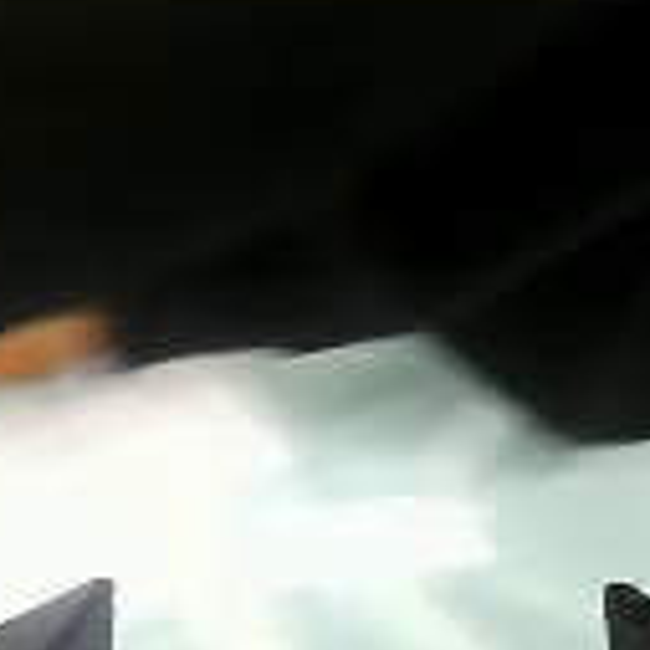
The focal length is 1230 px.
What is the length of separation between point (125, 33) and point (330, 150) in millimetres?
40

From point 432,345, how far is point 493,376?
18 mm

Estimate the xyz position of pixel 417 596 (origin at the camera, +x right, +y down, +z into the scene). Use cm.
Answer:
(1.9, 5.7, 25.6)

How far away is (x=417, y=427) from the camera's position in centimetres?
23.7

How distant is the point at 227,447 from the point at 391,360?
0.035 m

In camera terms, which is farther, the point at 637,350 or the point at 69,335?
the point at 637,350

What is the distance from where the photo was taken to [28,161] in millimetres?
177

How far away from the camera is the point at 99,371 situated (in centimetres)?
19.6

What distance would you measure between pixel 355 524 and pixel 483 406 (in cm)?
3.5

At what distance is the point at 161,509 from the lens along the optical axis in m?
0.211

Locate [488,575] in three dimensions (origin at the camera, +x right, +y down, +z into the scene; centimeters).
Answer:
(3.6, 5.5, 26.7)

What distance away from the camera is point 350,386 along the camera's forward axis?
0.224 meters

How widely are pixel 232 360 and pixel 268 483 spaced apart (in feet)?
0.088

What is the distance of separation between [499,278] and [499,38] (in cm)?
4.5

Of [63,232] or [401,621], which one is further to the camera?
[401,621]

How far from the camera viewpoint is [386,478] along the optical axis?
0.781 ft

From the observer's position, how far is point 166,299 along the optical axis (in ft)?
0.644

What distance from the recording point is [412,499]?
24.4cm

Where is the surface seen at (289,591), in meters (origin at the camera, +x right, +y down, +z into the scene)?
(-0.007, 0.051, 0.235)

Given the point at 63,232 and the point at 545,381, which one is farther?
the point at 545,381

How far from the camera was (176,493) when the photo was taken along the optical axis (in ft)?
0.695
